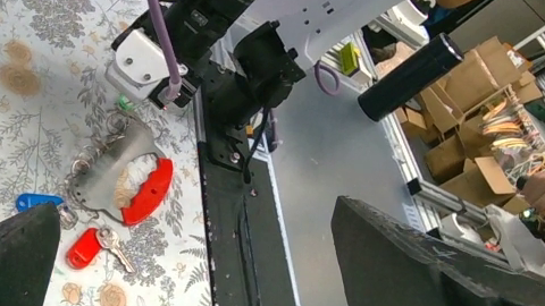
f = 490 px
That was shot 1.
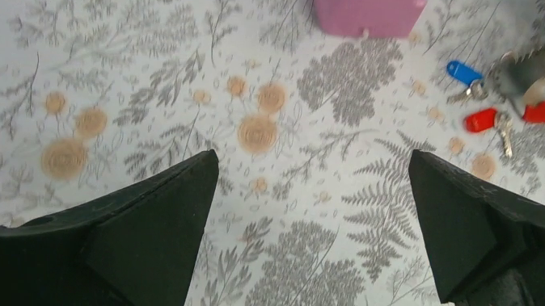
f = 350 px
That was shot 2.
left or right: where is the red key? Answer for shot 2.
right
